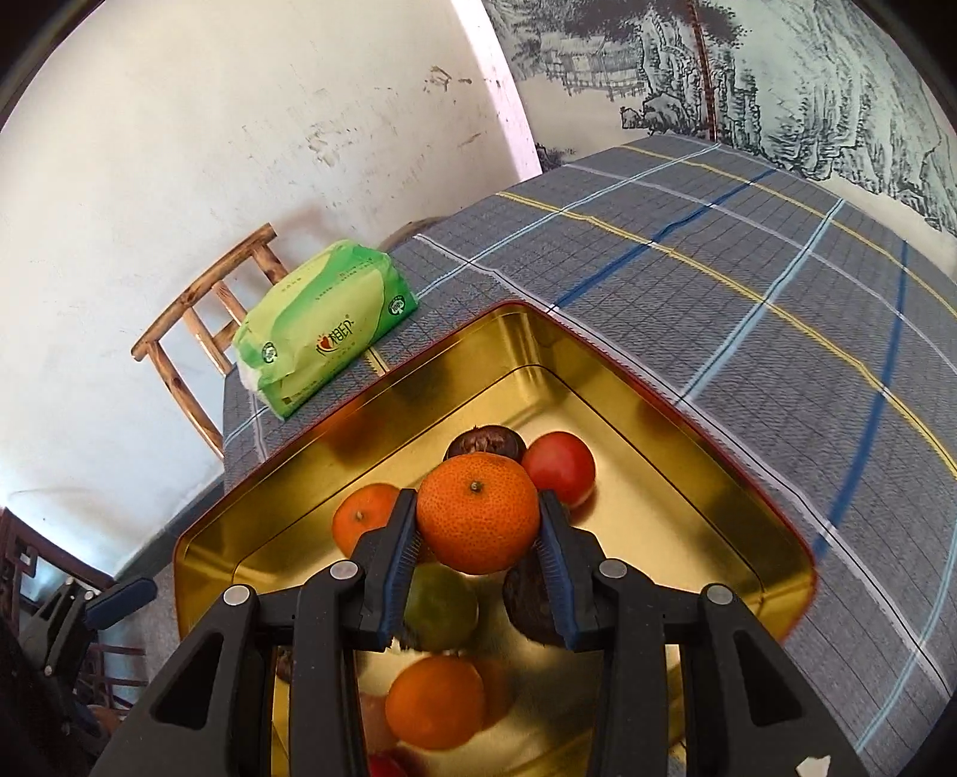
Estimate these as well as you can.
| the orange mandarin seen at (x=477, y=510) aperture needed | 1.4 inches |
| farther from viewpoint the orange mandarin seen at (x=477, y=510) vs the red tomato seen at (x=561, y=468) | the red tomato |
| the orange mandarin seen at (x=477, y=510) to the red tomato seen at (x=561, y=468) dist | 1.9 inches |
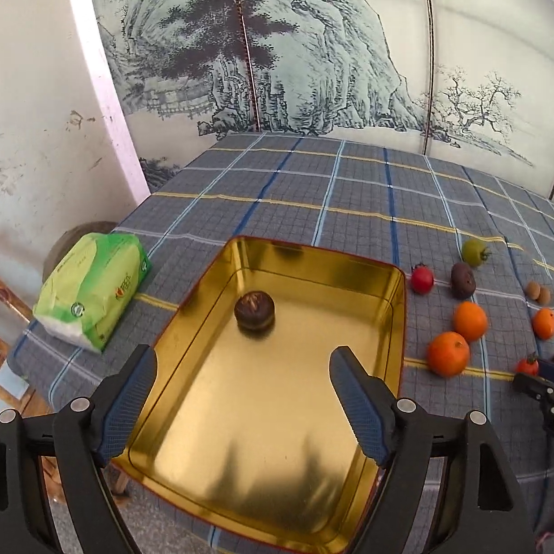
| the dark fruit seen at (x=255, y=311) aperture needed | 1.4 inches |
